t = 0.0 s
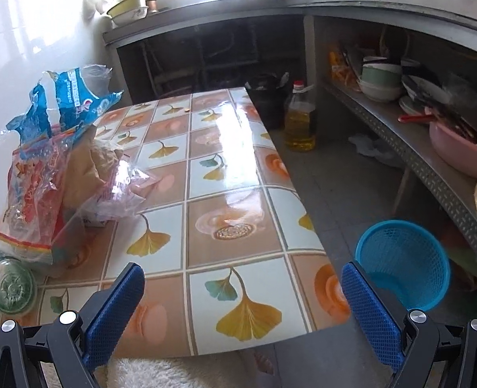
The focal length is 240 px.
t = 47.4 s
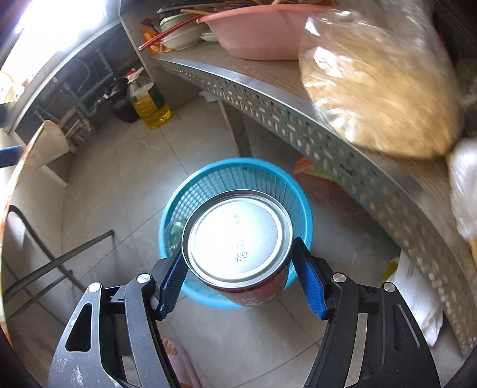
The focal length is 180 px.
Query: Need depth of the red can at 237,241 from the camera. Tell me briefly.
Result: Estimated at 102 mm.
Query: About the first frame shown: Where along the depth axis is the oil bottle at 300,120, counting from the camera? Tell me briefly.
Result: 1094 mm, roughly.
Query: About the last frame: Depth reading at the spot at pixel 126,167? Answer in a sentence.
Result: It's 744 mm away.
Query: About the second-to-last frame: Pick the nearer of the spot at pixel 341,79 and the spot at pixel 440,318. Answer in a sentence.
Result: The spot at pixel 440,318 sits closer.
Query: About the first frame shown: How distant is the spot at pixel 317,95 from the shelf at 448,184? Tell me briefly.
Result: Roughly 767 mm in a straight line.
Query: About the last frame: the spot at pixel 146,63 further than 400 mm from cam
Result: Yes
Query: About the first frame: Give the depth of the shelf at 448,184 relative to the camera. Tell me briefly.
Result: Somewhere near 388 mm.
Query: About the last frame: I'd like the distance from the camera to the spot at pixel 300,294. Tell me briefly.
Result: Approximately 380 mm.
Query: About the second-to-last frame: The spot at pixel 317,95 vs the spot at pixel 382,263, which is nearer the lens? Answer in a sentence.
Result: The closer one is the spot at pixel 382,263.
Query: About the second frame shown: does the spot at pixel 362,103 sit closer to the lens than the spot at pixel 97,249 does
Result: Yes
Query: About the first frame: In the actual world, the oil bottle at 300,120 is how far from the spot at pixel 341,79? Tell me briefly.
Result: 297 mm or so.
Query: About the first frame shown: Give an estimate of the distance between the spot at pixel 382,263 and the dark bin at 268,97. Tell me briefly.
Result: roughly 985 mm
